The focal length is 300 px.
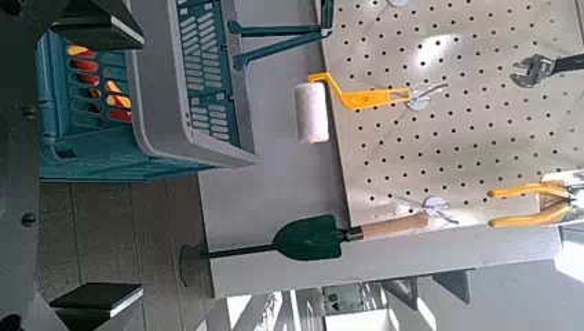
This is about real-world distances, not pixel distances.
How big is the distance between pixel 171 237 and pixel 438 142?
0.438 m

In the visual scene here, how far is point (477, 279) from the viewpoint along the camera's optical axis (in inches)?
63.36

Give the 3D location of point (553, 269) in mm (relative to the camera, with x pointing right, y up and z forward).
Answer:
(1374, -542, 1565)

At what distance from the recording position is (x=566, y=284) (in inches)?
61.15

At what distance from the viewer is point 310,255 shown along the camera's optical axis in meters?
0.409

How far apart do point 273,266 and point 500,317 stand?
1693 mm

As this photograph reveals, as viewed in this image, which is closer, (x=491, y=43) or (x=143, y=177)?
(x=143, y=177)

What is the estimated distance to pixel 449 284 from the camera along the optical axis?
162.9cm

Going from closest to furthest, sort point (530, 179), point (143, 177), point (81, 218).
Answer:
point (81, 218) → point (143, 177) → point (530, 179)

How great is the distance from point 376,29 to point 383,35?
0.048 feet

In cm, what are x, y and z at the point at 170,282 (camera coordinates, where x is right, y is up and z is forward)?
(-17.2, -16.0, 41.4)

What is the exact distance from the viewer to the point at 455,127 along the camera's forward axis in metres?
0.476

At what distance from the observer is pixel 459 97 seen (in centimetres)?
47.6

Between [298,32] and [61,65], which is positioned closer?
[61,65]

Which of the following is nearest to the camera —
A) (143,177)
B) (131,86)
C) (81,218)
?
(131,86)

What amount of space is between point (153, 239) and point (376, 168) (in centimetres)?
34.7

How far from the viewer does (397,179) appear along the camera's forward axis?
0.484 m

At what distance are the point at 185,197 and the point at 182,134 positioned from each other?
0.352m

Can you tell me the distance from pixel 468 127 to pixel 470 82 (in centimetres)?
7.3

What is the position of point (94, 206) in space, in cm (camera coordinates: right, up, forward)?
(-20.0, -3.9, 29.8)

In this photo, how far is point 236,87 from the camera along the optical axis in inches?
14.37

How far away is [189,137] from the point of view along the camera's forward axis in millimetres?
175

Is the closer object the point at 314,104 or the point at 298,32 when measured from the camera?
the point at 298,32
